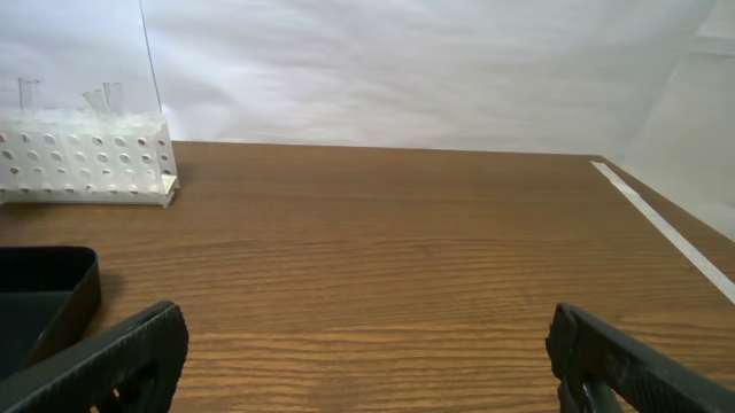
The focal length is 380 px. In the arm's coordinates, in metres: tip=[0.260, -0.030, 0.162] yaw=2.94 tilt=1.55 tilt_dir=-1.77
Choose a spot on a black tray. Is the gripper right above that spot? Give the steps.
Black tray: pixel (49, 274)
Going straight down, the gripper lands: below the picture
Gap right in the picture: about -0.251 m
Gap up in the picture: about 0.162 m
Picture right, in the arm's axes = (cos(yaw), sin(yaw)) = (cos(2.94), sin(2.94)) = (-0.980, 0.200)
Picture up, in the arm's axes = (-sin(yaw), cos(yaw)) = (-0.200, -0.980)
Move = gap right * picture right + gap up * picture up = -0.251 * (-0.980, 0.200) + 0.162 * (-0.200, -0.980) = (0.214, -0.209) m
New position = tip + move = (0.260, -0.030) + (0.214, -0.209) = (0.474, -0.239) m
Distance to move = sqrt(0.214^2 + (-0.209)^2) = 0.299 m
Lined up (within 0.02 m)? 0.299 >= 0.02, so no
